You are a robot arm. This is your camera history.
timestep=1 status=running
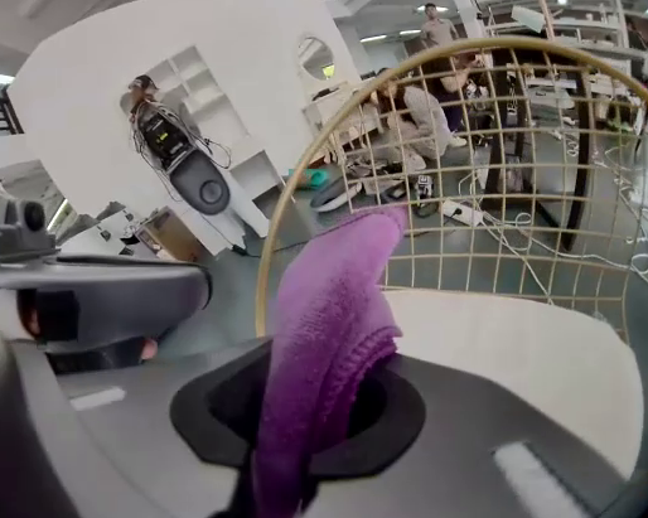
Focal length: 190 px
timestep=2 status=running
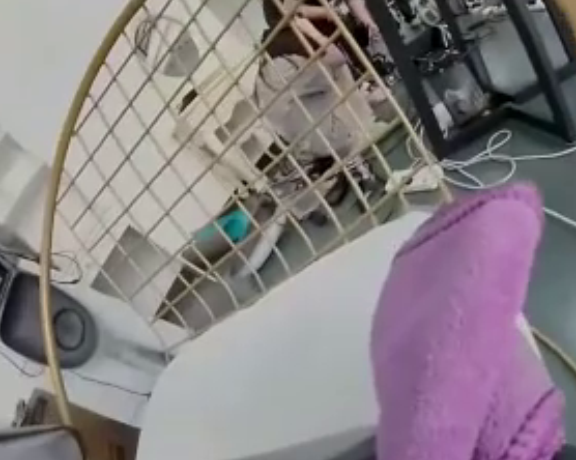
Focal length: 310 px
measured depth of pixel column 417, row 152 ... 1.13m
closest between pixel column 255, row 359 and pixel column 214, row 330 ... pixel column 255, row 359
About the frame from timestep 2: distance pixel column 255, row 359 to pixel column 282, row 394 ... 0.06m
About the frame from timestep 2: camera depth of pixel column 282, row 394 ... 0.22m
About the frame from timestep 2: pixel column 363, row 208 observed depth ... 1.18m
